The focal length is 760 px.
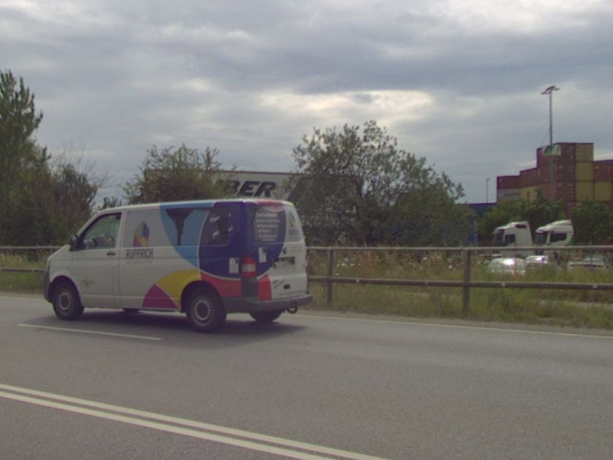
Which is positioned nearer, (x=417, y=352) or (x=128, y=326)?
(x=417, y=352)

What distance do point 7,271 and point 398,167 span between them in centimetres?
1301

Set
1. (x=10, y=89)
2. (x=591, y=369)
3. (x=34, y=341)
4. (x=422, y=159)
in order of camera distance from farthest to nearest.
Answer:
(x=10, y=89), (x=422, y=159), (x=34, y=341), (x=591, y=369)

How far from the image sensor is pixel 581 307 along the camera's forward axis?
1501 cm

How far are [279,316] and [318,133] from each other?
16499 millimetres

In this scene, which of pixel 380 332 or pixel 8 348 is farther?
pixel 380 332

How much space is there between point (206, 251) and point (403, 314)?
4044mm

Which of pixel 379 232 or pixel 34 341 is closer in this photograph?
pixel 34 341

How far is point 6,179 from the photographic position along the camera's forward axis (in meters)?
34.5

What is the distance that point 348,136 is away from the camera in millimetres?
26712

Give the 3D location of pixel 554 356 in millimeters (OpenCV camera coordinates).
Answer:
(2785, 1405, 9490)

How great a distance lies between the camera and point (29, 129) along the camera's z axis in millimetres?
35132

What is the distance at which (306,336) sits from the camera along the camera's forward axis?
10.9 meters

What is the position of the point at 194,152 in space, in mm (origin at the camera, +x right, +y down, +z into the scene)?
(-4069, -2746, 27586)

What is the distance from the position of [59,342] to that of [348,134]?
1788 centimetres

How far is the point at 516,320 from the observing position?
516 inches

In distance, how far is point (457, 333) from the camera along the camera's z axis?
1137 centimetres

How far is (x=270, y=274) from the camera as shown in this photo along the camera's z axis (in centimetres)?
1053

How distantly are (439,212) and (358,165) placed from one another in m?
4.23

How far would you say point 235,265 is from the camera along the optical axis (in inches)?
426

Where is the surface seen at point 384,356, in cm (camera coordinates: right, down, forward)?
(88, 144, 931)

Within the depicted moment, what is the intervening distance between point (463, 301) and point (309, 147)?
12.5 m

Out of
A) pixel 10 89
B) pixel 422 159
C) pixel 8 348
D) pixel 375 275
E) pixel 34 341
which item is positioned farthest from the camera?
pixel 10 89
